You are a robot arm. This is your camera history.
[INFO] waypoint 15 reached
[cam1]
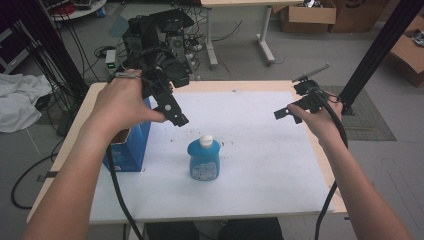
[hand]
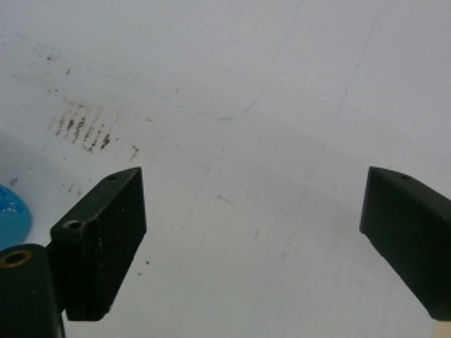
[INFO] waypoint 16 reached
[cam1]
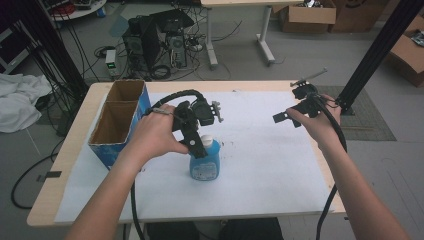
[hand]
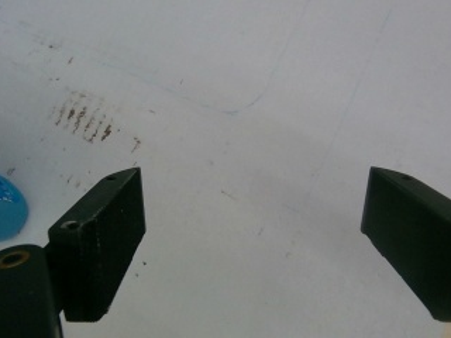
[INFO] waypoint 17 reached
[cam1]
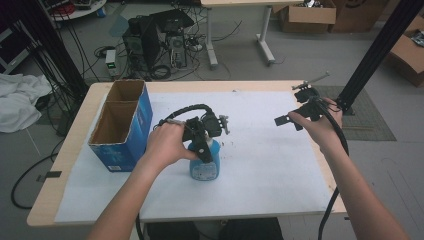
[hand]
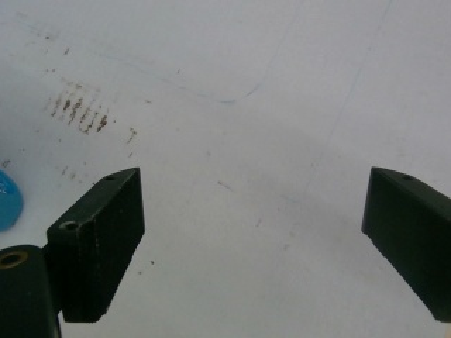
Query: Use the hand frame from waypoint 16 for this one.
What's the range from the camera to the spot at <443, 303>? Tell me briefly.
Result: Around 7.3 centimeters.
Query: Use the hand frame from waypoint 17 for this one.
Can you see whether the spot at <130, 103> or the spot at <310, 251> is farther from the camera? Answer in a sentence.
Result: The spot at <130, 103> sits farther back.
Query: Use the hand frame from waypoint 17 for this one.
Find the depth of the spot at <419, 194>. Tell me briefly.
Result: Estimated at 8.2 centimeters.
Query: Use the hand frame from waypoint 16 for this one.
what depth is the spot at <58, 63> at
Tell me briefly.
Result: Looks like 31.6 centimeters.
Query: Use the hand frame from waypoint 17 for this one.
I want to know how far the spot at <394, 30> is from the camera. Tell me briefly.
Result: 25.7 centimeters or so.
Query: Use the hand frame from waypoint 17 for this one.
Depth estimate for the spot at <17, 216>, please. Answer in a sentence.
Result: It's about 27.0 centimeters away.
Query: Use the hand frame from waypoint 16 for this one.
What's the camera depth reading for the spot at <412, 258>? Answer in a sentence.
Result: Its depth is about 8.3 centimeters.
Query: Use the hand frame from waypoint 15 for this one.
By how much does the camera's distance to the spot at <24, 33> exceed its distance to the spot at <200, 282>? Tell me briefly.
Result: 9.2 centimeters farther.
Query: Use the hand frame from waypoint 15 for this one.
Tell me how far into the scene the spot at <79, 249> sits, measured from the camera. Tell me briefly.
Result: Close to 6.7 centimeters.
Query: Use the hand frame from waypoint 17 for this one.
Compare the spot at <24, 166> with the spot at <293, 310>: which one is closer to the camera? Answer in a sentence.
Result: The spot at <293, 310> is the nearer one.
